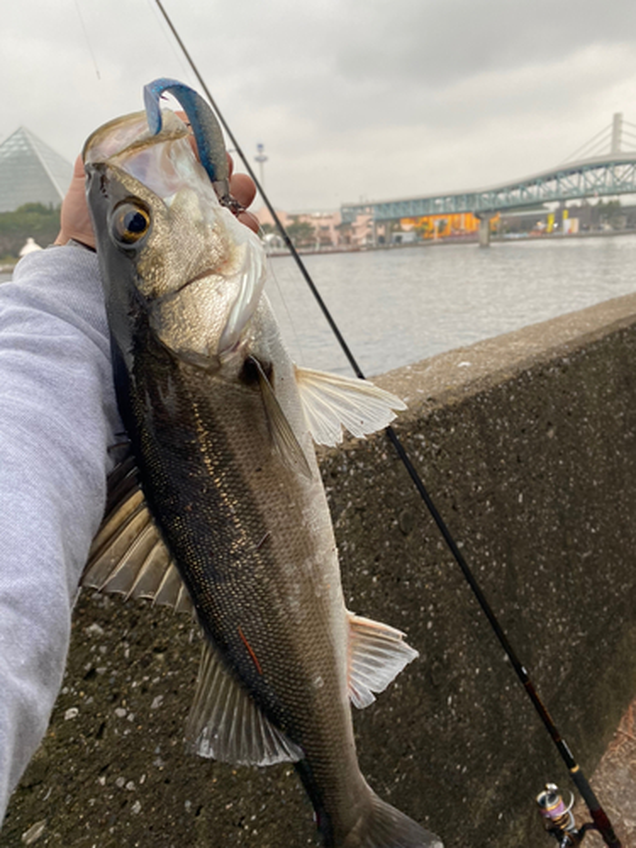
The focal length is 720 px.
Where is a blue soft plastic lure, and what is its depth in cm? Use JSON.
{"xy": [197, 126], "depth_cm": 37.5}
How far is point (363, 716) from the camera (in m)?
0.514
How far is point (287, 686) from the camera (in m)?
0.389
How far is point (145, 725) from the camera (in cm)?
41.6
